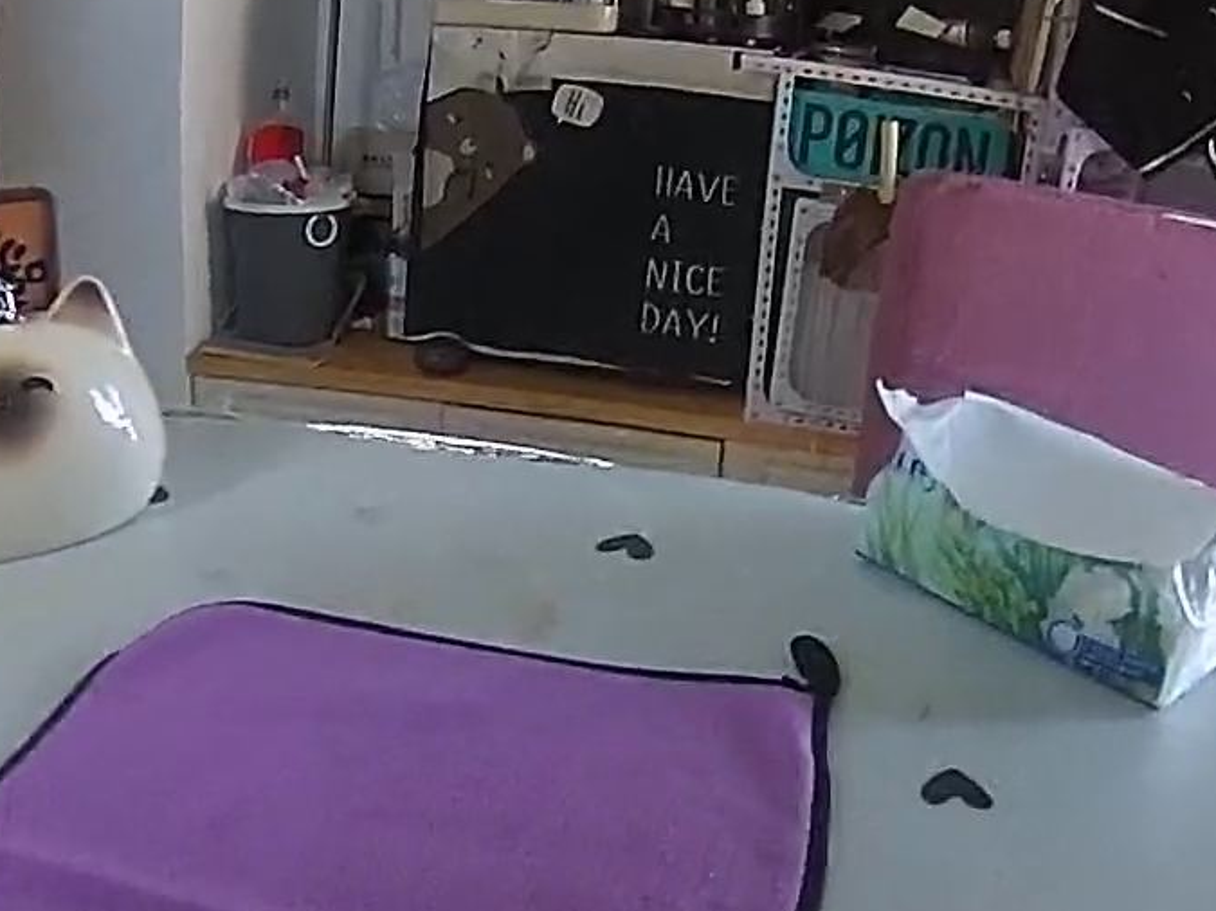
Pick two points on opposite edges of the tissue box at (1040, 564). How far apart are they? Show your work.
Physical size: about 9.8 cm
Edge pixels: (1011, 633), (1094, 438)
Size in the image = sqrt((1094 - 1011)^2 + (633 - 438)^2) = 212 px
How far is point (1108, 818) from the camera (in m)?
0.49
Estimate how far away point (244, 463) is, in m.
0.69
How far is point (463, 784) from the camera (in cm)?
46.7
